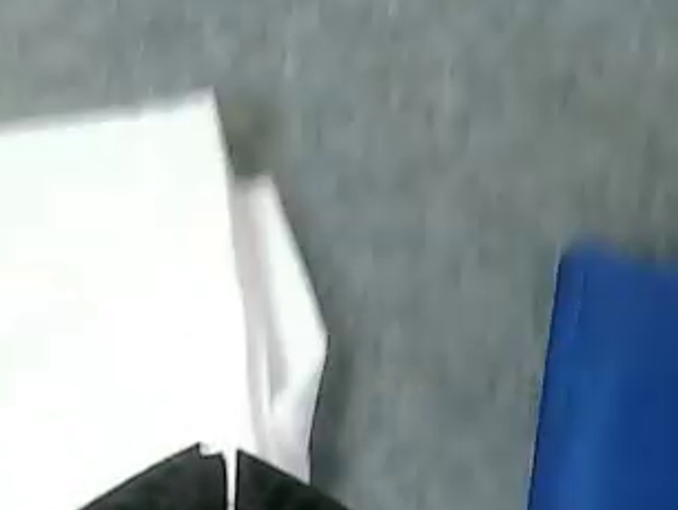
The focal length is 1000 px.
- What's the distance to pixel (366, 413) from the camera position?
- 0.247 m
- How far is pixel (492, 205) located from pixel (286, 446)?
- 0.078 m
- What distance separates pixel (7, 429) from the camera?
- 0.244 m
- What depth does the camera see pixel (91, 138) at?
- 0.247 m
